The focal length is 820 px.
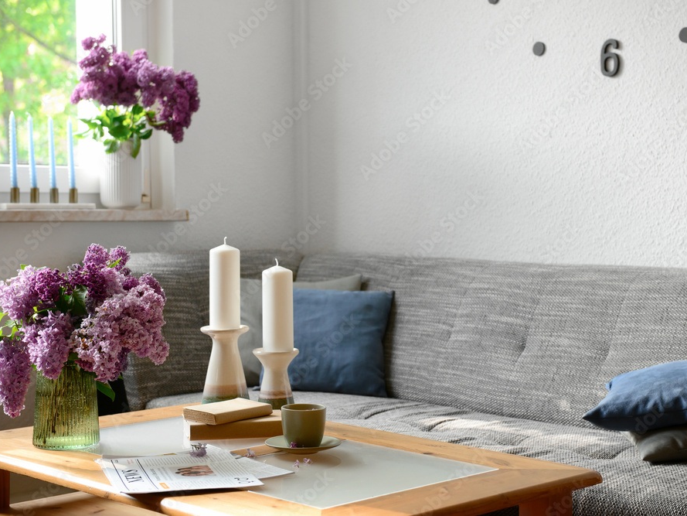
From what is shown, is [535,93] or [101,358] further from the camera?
[535,93]

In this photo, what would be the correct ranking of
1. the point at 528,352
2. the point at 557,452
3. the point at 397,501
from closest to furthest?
the point at 397,501 < the point at 557,452 < the point at 528,352

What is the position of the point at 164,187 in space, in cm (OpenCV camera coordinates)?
(-67, -26, 309)

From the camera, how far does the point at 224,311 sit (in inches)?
60.2

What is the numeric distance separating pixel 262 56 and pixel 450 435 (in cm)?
193

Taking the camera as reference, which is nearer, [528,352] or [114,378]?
[114,378]

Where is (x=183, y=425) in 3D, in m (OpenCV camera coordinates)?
(-0.30, 0.32, 1.57)

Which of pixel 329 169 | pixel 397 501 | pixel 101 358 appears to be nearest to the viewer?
pixel 397 501

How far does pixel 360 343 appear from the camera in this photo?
2.49 metres

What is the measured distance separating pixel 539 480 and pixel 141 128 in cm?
208

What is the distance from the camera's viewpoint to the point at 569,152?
2.51 meters

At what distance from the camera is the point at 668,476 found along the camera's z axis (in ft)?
4.95

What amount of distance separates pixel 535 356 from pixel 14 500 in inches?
65.1

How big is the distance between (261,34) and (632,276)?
1.84 metres

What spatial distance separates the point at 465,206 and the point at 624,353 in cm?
91

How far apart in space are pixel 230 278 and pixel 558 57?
1.48 meters

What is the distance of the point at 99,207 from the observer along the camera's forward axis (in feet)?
9.76

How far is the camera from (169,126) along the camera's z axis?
2.80 m

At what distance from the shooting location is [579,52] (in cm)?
247

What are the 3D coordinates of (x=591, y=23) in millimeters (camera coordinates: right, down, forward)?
(740, -698, 2442)

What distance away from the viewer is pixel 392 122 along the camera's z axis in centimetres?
303

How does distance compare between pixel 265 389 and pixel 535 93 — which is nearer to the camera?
pixel 265 389

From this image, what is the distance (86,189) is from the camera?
9.64ft
